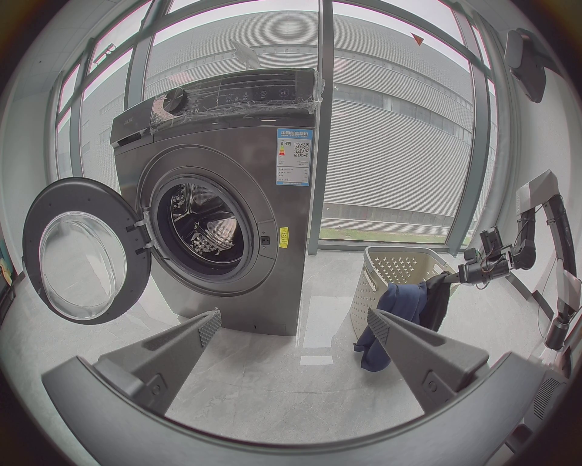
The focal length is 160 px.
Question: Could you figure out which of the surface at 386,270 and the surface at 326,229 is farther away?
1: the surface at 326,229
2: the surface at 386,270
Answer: 1

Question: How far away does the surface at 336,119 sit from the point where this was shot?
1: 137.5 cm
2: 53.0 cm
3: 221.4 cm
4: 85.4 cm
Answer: 4

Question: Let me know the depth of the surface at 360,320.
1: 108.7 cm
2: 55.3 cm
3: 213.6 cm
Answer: 2

